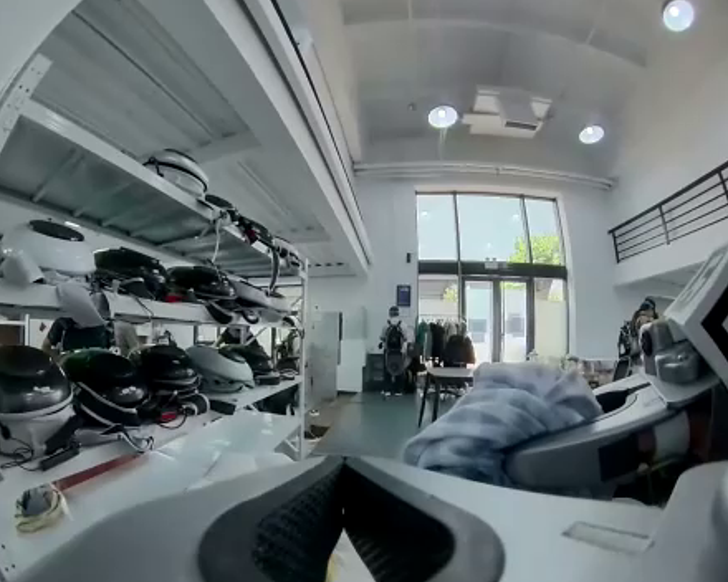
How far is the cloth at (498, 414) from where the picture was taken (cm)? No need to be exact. 12 cm
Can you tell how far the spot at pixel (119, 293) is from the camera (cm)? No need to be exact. 53 cm
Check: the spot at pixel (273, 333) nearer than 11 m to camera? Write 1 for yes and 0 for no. 1
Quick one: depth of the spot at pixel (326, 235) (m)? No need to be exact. 3.48 m
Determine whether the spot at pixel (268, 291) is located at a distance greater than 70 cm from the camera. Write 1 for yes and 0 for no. 1
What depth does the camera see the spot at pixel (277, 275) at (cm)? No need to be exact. 141 cm
